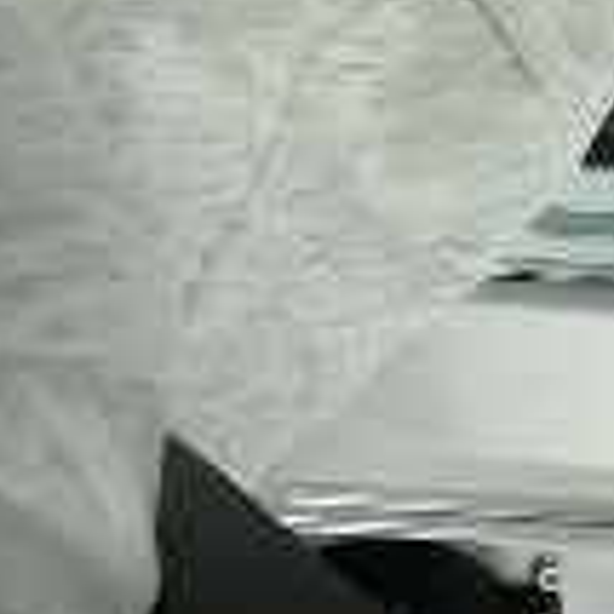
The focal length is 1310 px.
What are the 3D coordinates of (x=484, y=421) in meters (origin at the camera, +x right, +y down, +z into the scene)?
(0.063, 0.041, 0.484)

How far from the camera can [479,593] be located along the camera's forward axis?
500mm

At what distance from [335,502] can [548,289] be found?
109 millimetres

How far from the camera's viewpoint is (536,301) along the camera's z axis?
0.459 m

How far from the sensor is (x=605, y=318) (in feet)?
1.533

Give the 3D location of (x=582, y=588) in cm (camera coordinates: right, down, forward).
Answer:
(10.5, 10.9, 53.1)

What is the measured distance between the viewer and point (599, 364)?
1.565 ft

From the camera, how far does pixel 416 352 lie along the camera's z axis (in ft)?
1.518

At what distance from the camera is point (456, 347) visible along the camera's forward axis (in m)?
0.465

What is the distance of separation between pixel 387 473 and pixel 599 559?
9.6 centimetres

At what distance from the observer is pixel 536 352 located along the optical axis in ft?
1.545

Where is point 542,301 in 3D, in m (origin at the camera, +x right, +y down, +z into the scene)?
(0.078, -0.002, 0.460)

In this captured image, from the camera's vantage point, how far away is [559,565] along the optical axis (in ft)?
1.708

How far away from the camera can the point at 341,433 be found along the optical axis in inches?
18.79
